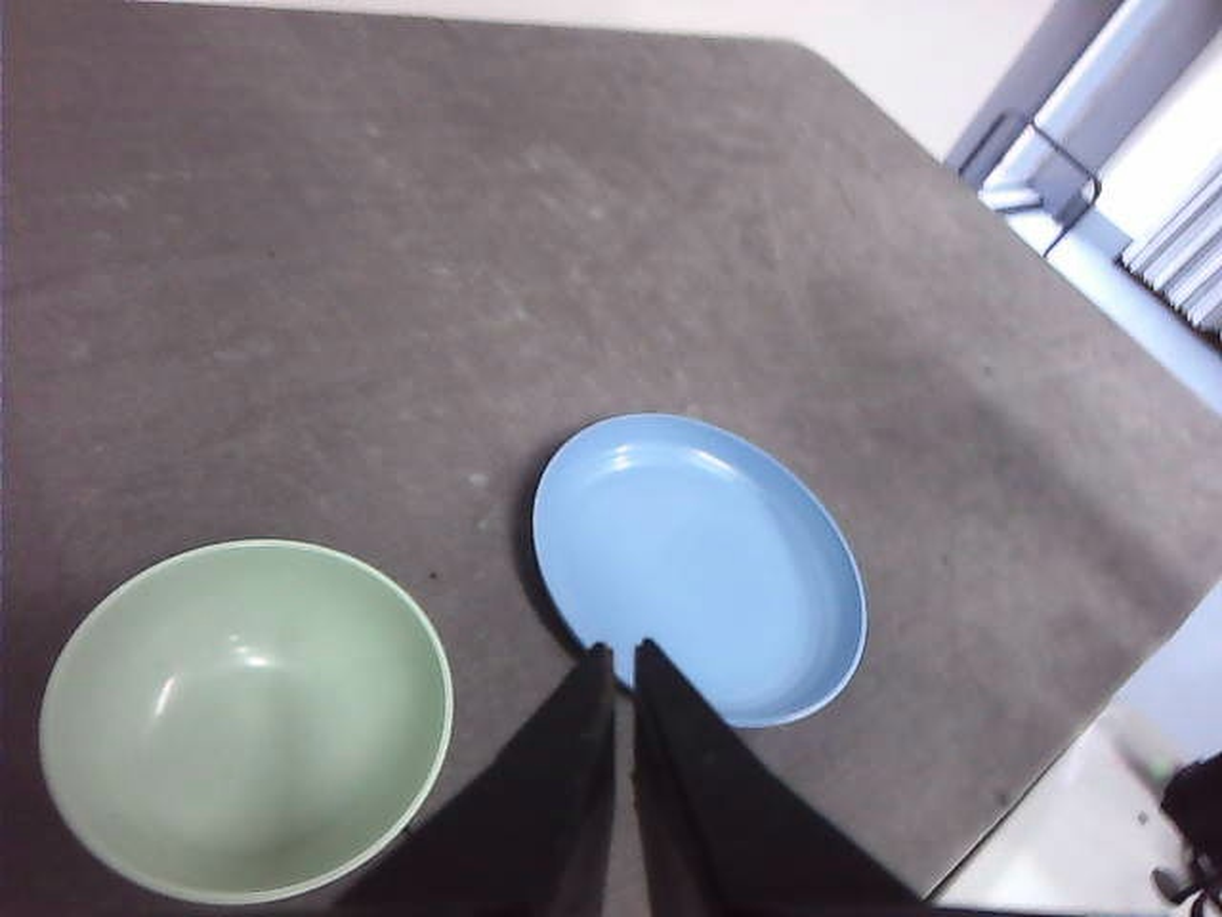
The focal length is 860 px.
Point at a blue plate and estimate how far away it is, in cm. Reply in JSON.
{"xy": [680, 539], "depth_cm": 50.8}
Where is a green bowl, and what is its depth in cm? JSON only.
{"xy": [243, 730], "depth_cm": 35.6}
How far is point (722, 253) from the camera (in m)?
0.74
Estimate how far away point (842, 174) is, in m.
0.94
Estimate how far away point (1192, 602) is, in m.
0.67
